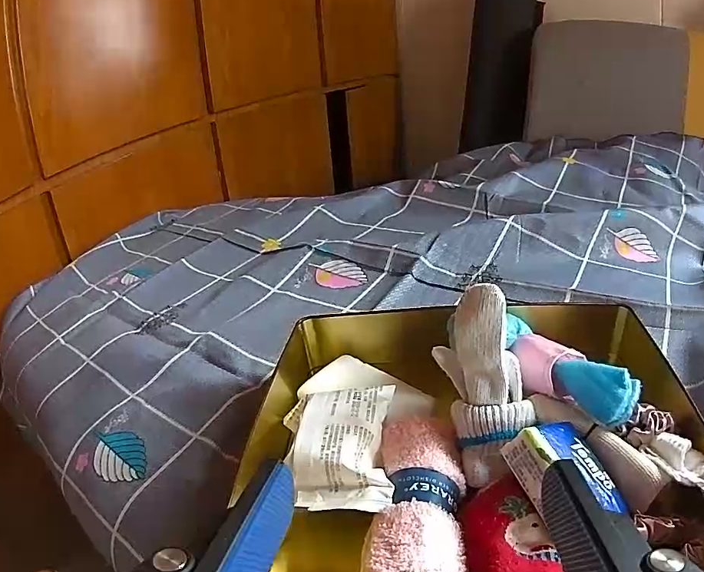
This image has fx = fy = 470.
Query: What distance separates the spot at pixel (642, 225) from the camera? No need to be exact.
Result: roughly 525 mm
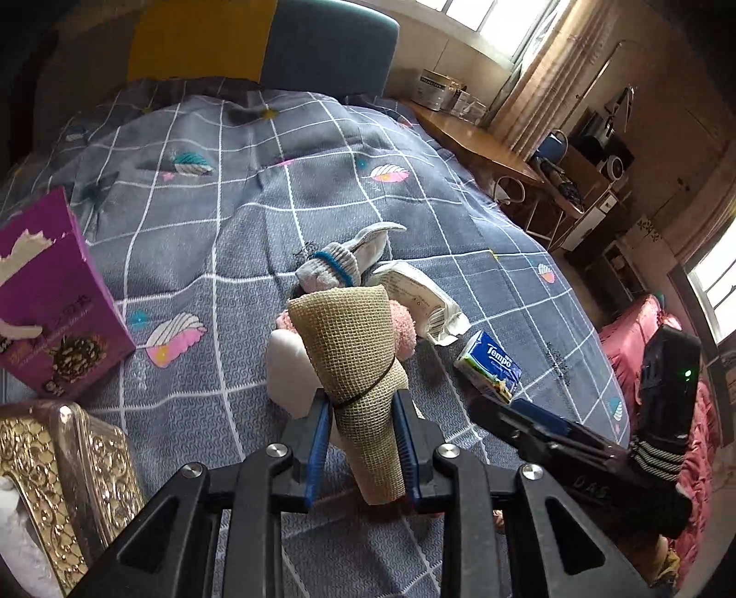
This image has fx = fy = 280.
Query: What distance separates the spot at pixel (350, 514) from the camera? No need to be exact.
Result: roughly 185 mm
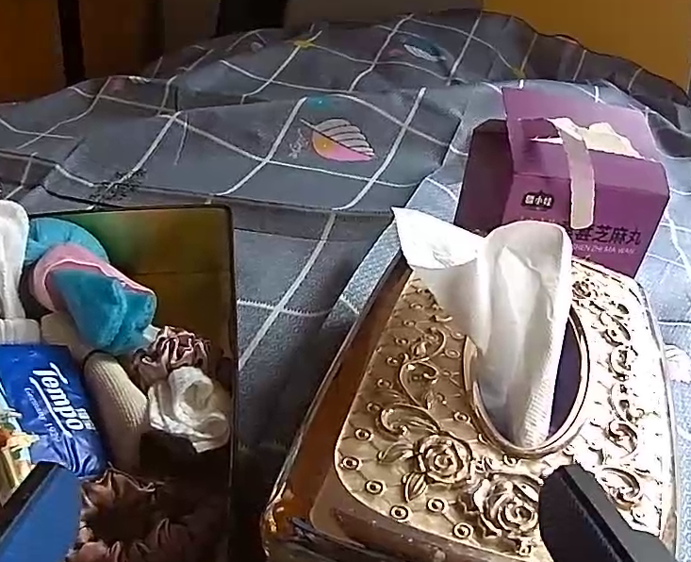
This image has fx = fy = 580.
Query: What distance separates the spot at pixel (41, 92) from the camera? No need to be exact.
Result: roughly 1104 mm
